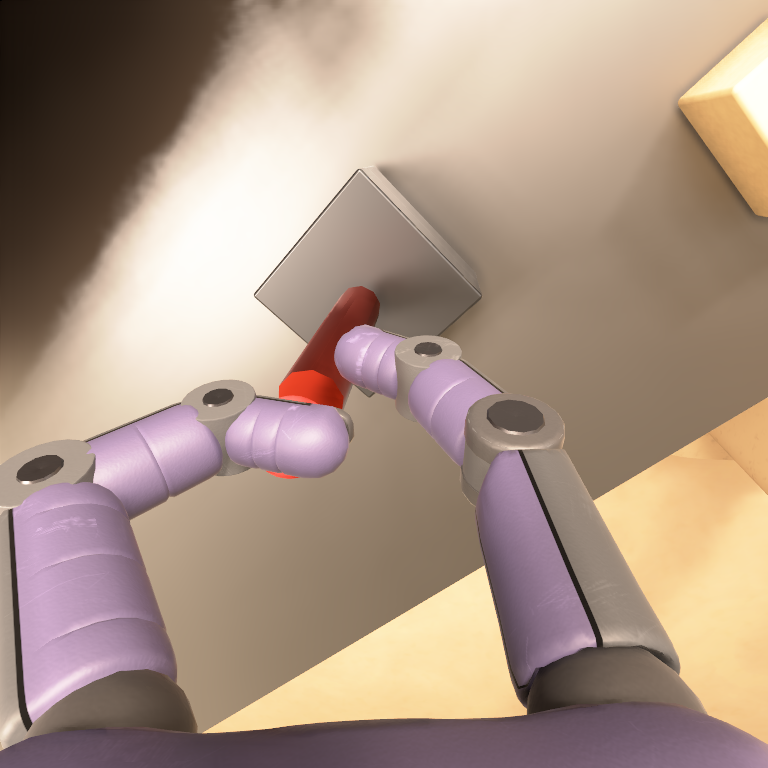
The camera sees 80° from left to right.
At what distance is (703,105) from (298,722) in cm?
257.7

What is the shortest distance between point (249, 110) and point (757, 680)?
2.320 metres

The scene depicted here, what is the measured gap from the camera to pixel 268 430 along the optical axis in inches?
3.77

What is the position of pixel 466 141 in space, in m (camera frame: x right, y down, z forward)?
(0.051, -0.151, 0.287)

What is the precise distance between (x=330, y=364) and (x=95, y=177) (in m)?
0.277

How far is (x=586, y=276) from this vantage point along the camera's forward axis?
1.034 ft

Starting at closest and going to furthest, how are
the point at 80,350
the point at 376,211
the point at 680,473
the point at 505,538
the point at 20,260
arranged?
the point at 505,538 → the point at 376,211 → the point at 20,260 → the point at 80,350 → the point at 680,473

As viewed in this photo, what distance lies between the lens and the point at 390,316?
11.04 inches

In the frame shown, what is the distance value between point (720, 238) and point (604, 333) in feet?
0.291

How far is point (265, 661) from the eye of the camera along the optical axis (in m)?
0.557

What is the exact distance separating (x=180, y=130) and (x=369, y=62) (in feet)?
0.428

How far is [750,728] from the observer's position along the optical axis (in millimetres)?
1771

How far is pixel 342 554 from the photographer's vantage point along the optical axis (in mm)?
461

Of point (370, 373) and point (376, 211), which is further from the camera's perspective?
point (376, 211)

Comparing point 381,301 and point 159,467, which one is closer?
point 159,467

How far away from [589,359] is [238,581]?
417 mm

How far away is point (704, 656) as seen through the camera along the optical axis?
162.0 centimetres

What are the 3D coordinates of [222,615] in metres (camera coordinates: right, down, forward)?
(-0.185, 0.265, 0.526)

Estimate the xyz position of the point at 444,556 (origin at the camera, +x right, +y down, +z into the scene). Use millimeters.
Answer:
(59, 168, 447)

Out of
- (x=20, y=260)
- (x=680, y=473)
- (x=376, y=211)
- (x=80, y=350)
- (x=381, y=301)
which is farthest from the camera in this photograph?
(x=680, y=473)

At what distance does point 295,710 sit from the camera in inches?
81.07

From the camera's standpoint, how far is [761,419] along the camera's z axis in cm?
79.9

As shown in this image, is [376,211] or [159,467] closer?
[159,467]
